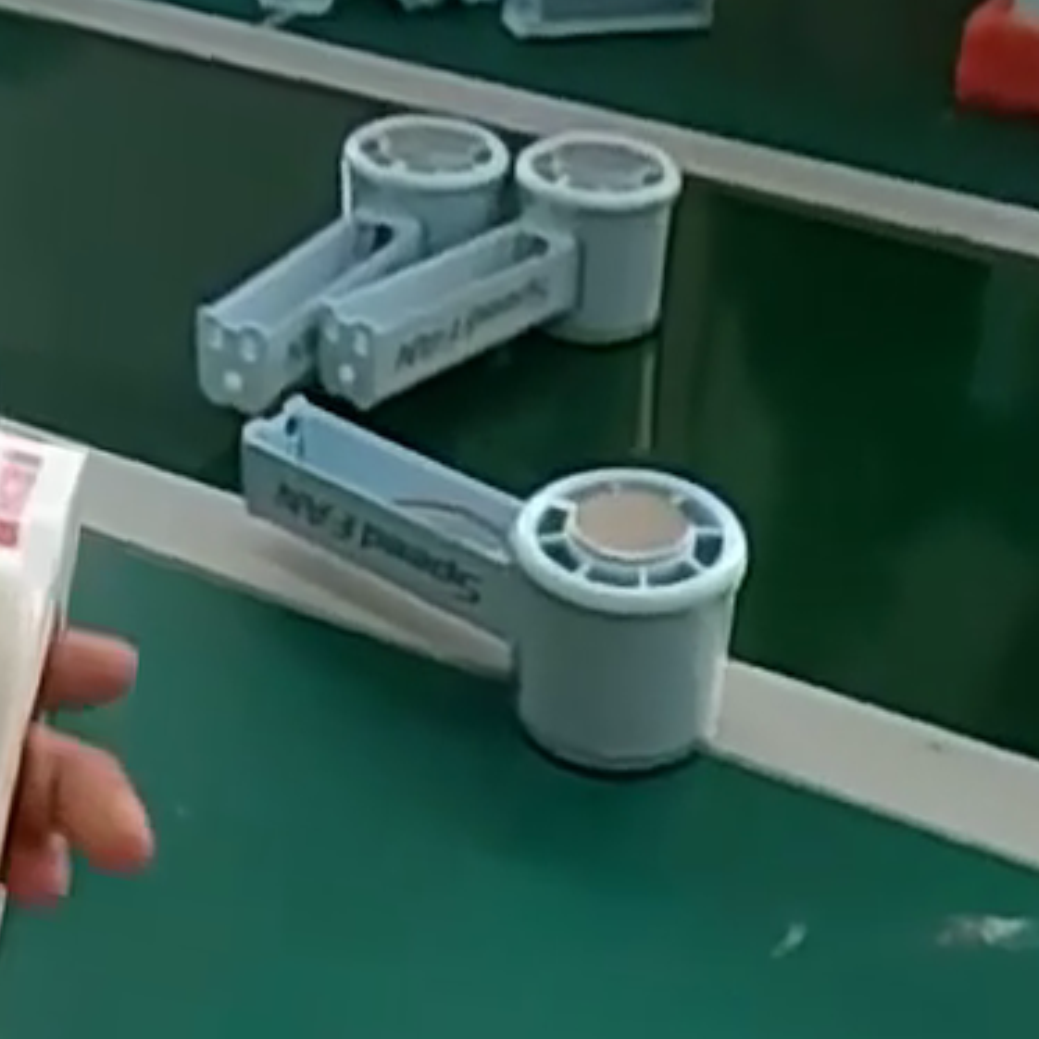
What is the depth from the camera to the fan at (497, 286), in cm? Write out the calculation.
Edges: (321, 318), (672, 226)
Real size across the view: about 12.3 cm
Size in the image = sqrt((672 - 321)^2 + (318 - 226)^2) = 363 px
Focal length: about 1980 px
Depth = focal length * real size / size in the image = 1980 * 12.3 / 363 = 67.1 cm
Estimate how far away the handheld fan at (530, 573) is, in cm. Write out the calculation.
Edges: (241, 494), (739, 595)
Real size across the view: about 13.7 cm
Size in the image = sqrt((739 - 241)^2 + (595 - 494)^2) = 508 px
Depth = focal length * real size / size in the image = 1980 * 13.7 / 508 = 53.4 cm
